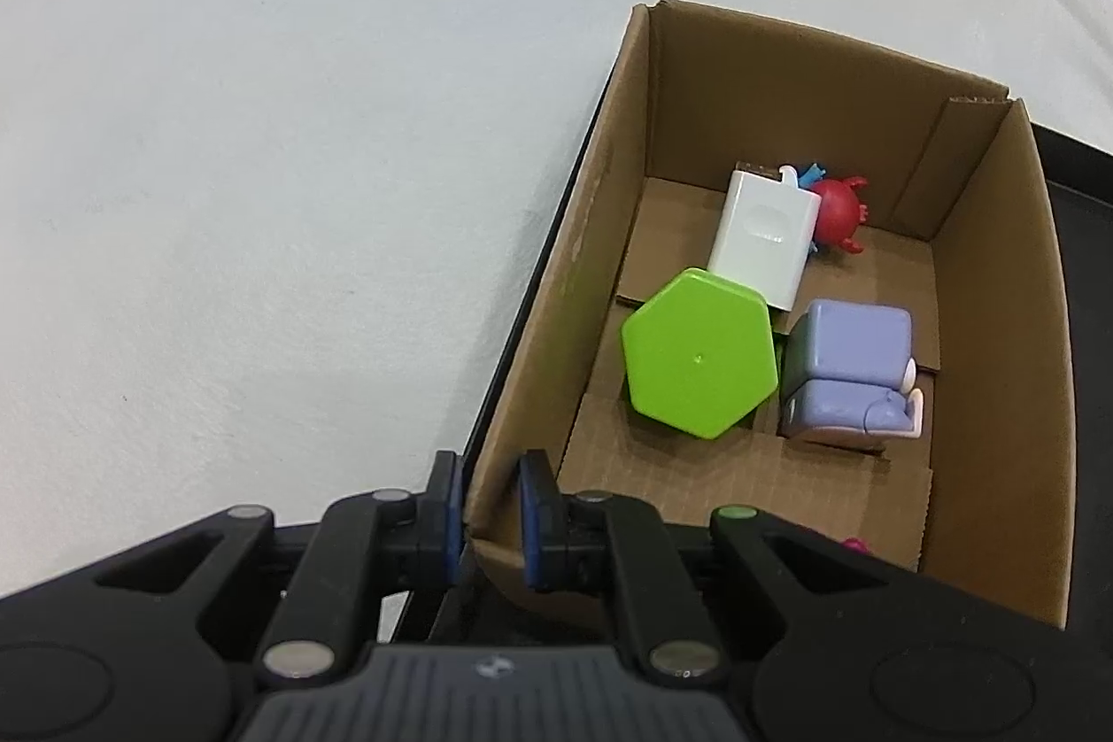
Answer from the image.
To look directly at the red toy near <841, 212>, should a person facing the camera head-on turn right or left? Answer: Left
In a left-to-right scan of the image, is the white block near <767, 220> met after or before the midpoint? Answer: After
If this picture were rotated 90 degrees clockwise, which of the green hexagon or the white block near <767, 220> would be further left? Answer: The green hexagon
A scan reads the image's pixels row by row starting from the bottom. Which does it reach first, the white block near <767, 220> or the green hexagon? Answer: The green hexagon
